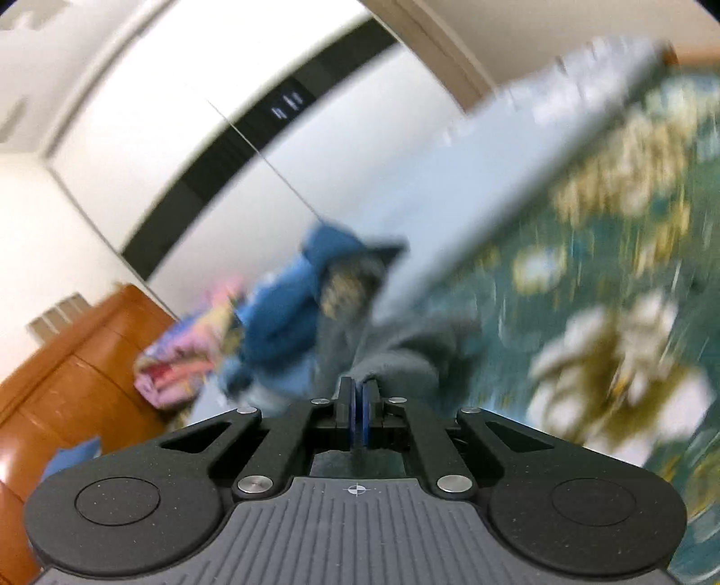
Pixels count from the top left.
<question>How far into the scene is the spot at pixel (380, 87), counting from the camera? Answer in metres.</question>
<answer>1.57 meters</answer>
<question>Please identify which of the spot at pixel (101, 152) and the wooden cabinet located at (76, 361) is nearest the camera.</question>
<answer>The wooden cabinet located at (76, 361)</answer>
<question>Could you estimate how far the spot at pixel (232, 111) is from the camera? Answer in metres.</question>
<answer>1.54 meters</answer>
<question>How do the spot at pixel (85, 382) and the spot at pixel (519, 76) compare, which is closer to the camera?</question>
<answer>The spot at pixel (85, 382)</answer>
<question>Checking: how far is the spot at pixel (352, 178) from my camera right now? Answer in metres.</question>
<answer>1.76 meters</answer>
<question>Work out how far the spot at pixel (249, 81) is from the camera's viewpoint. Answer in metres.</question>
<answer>1.48 meters</answer>
